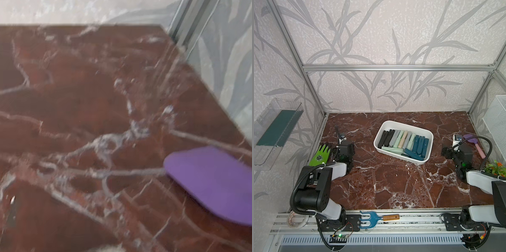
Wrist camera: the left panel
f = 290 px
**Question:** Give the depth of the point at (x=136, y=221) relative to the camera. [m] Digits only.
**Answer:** 0.250

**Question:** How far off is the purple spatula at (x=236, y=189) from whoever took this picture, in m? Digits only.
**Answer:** 0.286

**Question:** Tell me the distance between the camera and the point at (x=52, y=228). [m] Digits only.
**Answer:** 0.218

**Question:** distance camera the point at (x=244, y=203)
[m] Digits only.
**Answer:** 0.275

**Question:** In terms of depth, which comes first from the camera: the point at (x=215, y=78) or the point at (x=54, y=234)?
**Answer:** point at (x=54, y=234)

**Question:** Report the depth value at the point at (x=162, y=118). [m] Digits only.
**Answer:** 0.353

